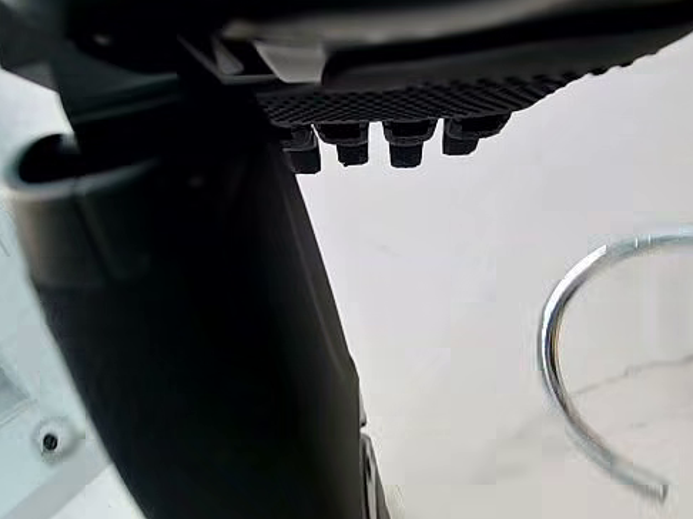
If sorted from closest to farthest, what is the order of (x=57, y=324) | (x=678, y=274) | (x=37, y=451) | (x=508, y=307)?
(x=57, y=324), (x=678, y=274), (x=508, y=307), (x=37, y=451)

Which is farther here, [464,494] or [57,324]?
[464,494]

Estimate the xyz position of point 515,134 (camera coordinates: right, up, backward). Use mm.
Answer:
(182, 134, -456)

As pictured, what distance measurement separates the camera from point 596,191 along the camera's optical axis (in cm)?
43.6

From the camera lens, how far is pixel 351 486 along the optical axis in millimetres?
66

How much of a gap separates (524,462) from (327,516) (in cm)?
73.0

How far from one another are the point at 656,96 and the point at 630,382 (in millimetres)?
332

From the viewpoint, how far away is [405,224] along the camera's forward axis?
0.60 m

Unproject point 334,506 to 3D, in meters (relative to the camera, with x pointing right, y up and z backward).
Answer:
(-0.002, -0.034, -0.062)

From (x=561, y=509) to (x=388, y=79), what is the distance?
0.81m

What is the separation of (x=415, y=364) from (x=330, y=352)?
687 mm

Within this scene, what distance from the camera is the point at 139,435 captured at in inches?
1.96

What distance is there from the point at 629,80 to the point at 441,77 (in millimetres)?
422

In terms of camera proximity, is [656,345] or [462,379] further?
[462,379]

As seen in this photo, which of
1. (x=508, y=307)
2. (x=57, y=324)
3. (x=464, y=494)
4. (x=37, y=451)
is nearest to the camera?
(x=57, y=324)

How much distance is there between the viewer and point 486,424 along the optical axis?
68.5 cm

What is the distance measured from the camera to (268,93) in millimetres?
65

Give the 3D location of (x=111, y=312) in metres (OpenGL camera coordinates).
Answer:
(-0.024, -0.005, -0.046)

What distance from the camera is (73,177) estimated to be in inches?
1.66

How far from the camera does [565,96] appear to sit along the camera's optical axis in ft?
1.35

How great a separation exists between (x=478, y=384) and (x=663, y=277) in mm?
307

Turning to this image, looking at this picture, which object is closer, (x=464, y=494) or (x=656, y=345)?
(x=656, y=345)

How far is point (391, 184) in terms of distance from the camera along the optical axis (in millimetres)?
580
